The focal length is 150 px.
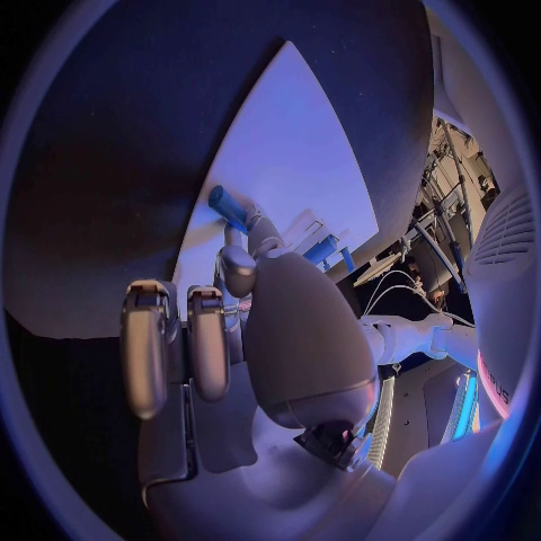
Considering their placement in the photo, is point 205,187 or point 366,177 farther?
point 366,177

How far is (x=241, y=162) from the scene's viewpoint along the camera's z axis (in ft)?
0.302

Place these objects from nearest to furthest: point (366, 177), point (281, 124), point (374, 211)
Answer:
point (281, 124) → point (366, 177) → point (374, 211)

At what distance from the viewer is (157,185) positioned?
0.080 m

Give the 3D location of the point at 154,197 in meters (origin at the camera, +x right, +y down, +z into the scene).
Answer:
(-0.079, -0.041, 0.086)

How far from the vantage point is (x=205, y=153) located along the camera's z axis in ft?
0.264

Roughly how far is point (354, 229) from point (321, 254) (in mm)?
110

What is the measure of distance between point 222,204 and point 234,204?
0.038 feet

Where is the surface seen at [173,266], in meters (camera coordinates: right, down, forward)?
(-0.106, -0.003, 0.153)

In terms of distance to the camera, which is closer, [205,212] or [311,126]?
[311,126]

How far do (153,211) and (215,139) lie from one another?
0.064 m

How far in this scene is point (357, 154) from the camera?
0.116 m

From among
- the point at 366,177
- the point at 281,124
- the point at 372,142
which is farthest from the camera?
the point at 366,177

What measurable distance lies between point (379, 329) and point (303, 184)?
0.383 m

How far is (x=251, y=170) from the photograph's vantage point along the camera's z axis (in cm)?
10.0

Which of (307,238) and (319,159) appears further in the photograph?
(307,238)

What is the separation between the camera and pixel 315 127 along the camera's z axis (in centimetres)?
8.7

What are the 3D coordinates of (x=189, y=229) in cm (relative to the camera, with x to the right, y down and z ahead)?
(-6.6, -2.8, 11.9)

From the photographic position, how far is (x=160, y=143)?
2.46 inches

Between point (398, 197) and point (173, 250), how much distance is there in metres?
0.375

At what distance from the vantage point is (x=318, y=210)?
0.542 ft

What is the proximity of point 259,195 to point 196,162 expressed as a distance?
55 mm

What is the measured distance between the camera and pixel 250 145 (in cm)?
8.5
